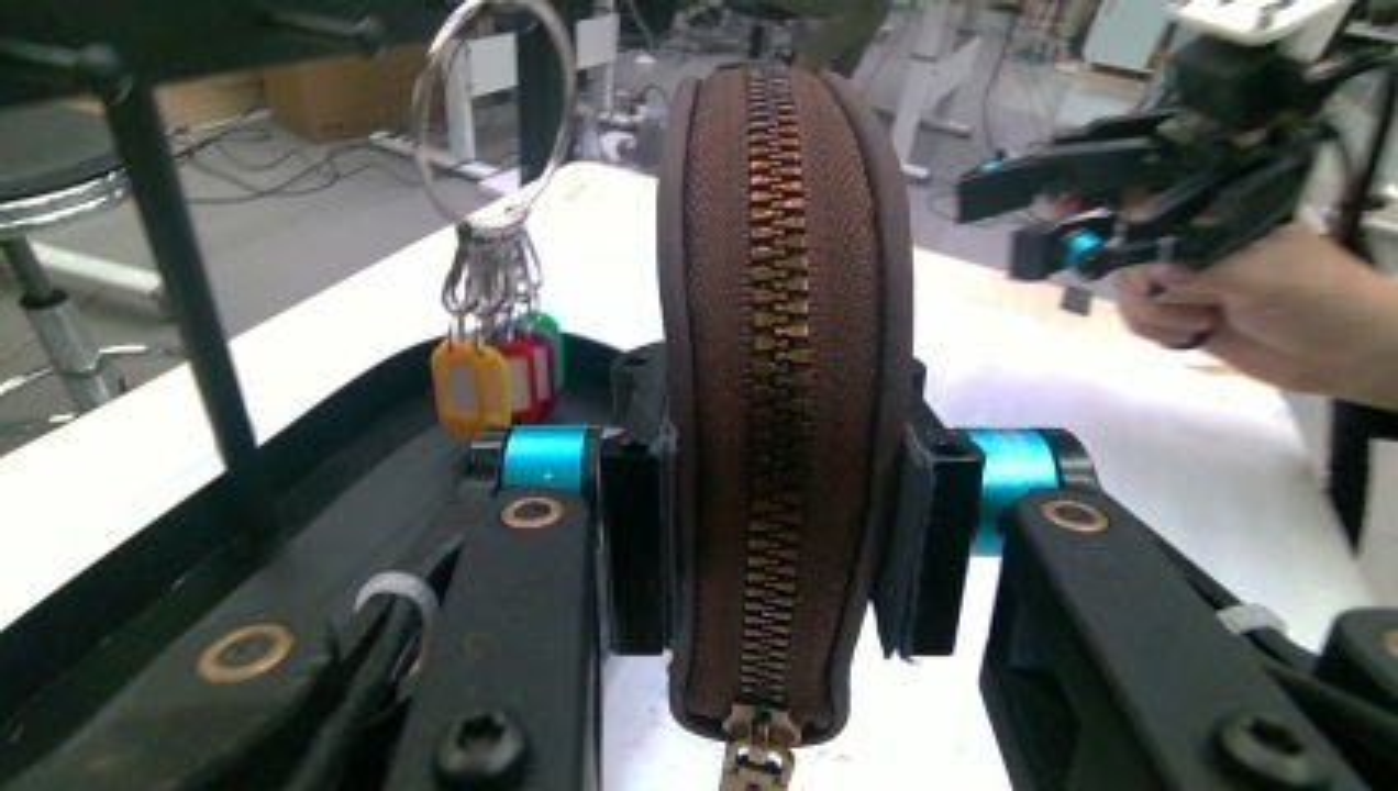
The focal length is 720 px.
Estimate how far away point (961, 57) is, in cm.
271.5
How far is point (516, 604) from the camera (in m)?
0.06
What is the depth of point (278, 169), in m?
2.06
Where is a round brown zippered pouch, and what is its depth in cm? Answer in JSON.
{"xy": [783, 331], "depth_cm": 8.0}
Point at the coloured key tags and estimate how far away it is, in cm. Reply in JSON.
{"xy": [492, 377], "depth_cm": 29.8}
